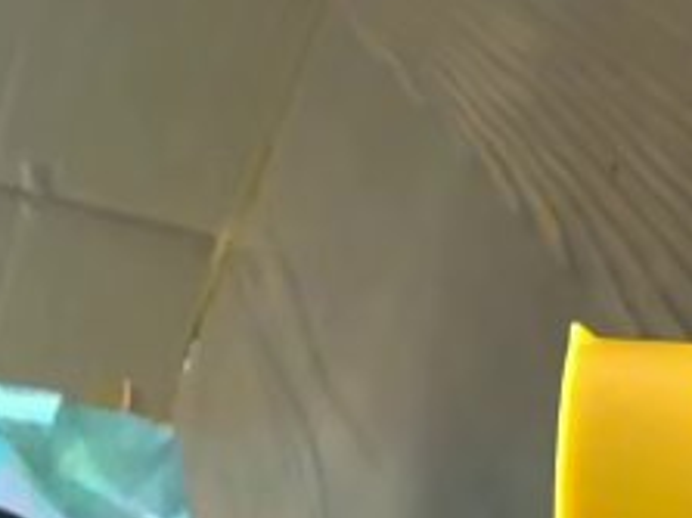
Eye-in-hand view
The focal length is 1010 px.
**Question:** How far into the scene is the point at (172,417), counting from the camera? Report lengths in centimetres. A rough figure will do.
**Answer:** around 107 centimeters

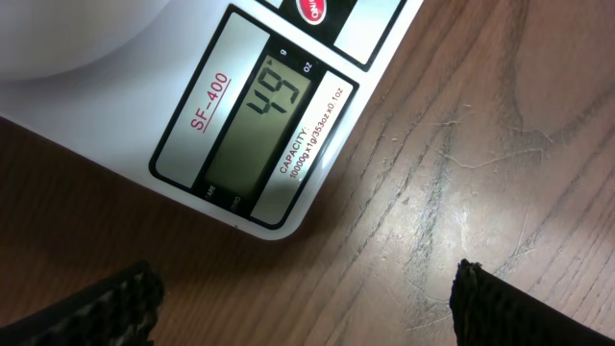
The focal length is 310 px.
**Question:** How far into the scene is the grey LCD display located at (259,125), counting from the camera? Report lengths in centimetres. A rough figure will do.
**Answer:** around 12 centimeters

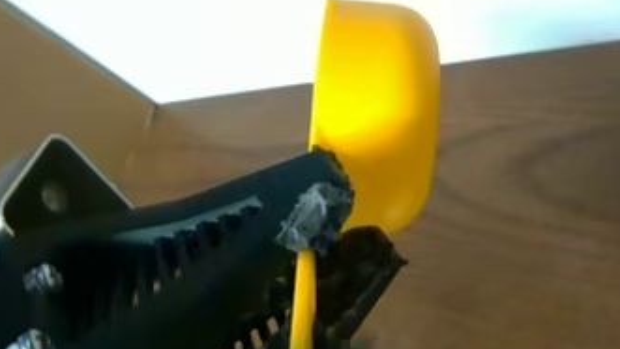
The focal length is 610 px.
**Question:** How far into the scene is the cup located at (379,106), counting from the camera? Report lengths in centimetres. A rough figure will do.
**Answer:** around 14 centimeters

